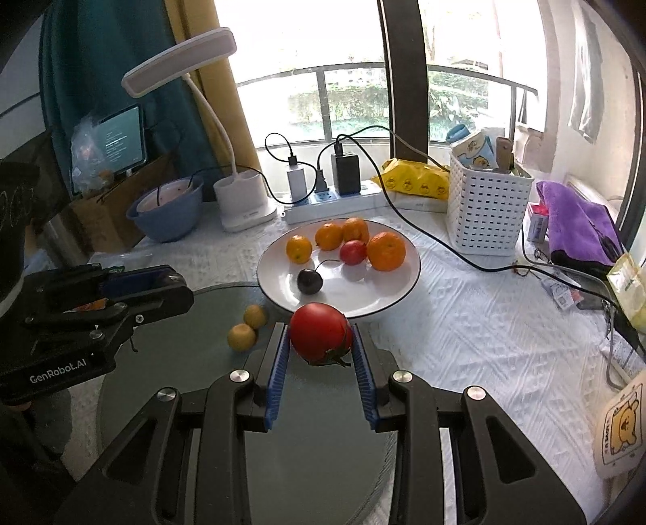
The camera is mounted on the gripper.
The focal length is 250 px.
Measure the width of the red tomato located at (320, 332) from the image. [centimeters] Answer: 3.0
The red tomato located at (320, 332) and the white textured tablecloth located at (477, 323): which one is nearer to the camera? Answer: red tomato
